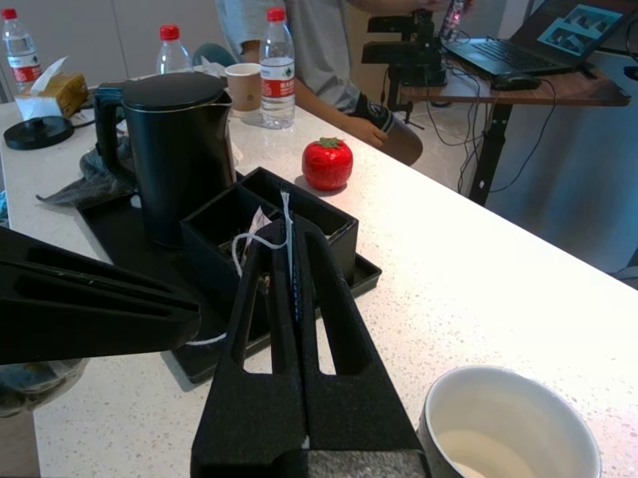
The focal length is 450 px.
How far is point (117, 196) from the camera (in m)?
0.673
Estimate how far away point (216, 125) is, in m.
0.491
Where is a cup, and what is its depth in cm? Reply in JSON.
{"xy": [507, 428], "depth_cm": 29.7}
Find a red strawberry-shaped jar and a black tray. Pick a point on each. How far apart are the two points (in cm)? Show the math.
Red strawberry-shaped jar: at (327, 163), depth ≈ 63.4 cm
Black tray: at (118, 235), depth ≈ 60.5 cm
Offset across the image ≈ 30.6 cm
Depth offset = 63.4 - 60.5 = 2.9 cm
Straight-line distance = √(offset across the image² + depth offset²) = √(30.6² + 2.9²) = 30.7 cm
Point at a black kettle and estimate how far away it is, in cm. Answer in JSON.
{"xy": [176, 152], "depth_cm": 49.3}
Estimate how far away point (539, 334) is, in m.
0.431
